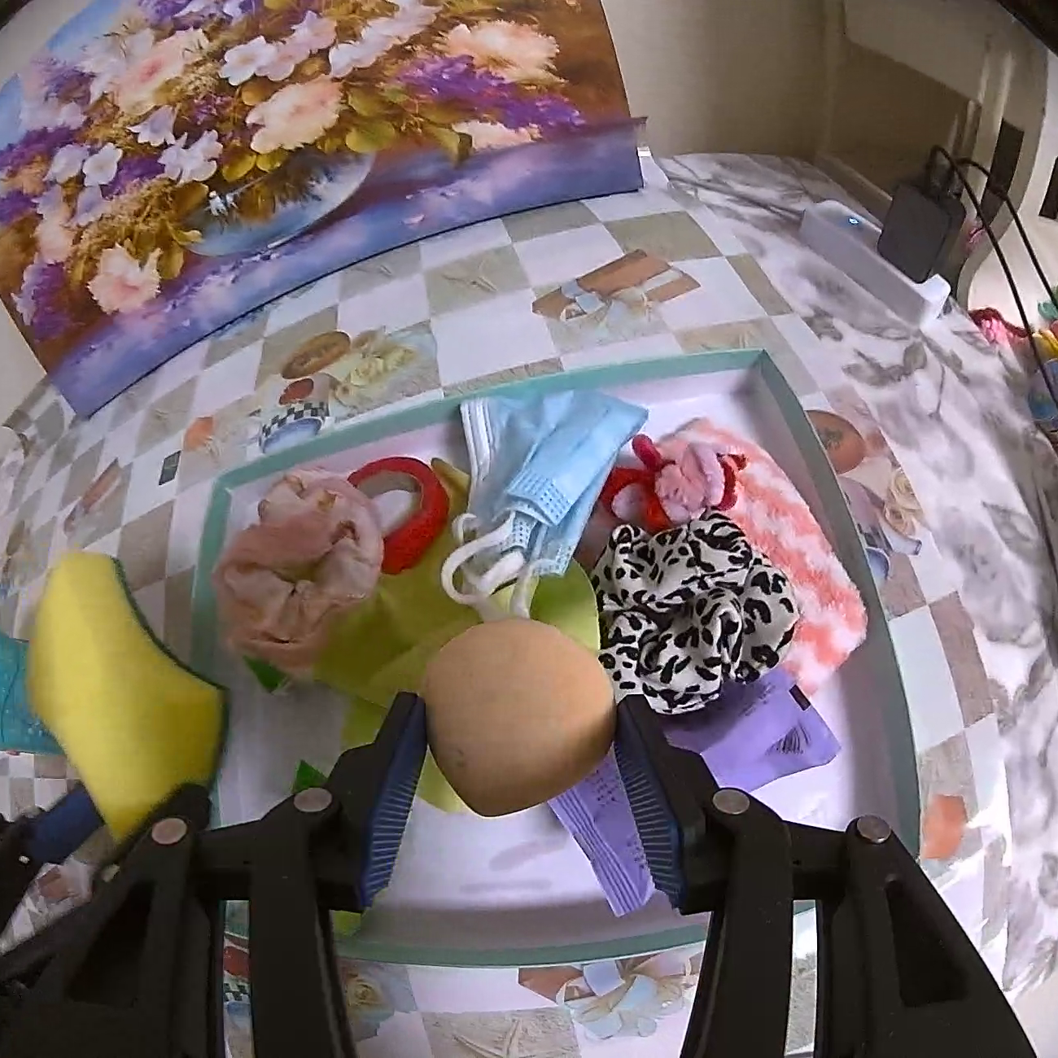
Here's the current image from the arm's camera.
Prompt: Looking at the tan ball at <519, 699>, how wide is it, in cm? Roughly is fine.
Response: That'd be about 5cm.

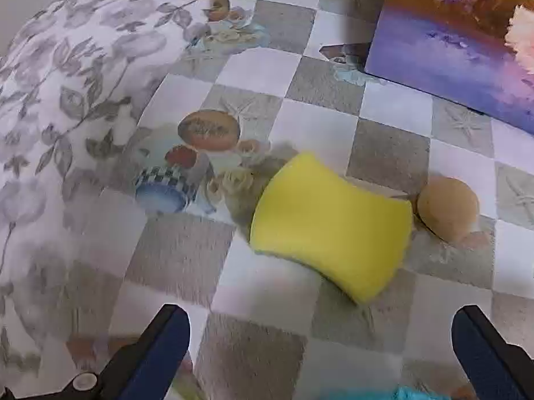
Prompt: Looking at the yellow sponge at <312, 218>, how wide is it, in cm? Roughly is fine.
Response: That'd be about 6cm.

